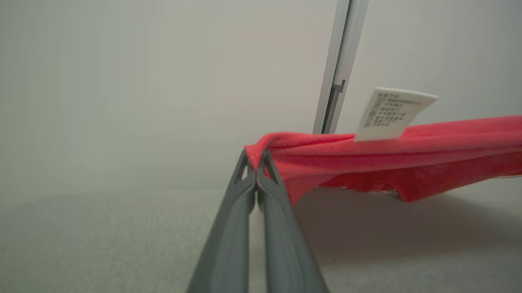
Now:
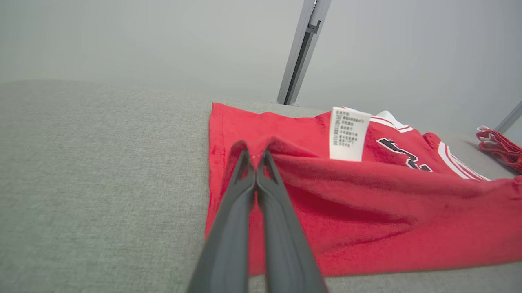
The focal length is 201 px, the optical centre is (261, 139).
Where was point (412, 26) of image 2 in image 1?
[445, 68]
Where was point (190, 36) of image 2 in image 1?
[211, 116]
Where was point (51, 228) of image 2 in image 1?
out of view
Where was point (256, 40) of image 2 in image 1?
[279, 109]
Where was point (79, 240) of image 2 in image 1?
out of view
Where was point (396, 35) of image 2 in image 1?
[428, 80]
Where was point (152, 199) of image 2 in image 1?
out of view
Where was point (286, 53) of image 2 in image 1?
[312, 117]
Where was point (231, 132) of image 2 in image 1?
hidden
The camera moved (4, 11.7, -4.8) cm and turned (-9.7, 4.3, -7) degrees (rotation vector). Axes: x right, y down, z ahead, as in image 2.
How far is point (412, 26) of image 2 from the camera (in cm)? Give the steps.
In image 1: (445, 68)
Lens distortion: too large to triangulate
Depth ≈ 59.7 cm
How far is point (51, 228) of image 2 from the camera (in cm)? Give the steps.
In image 1: out of view, so can't triangulate
Depth ≈ 12.9 cm
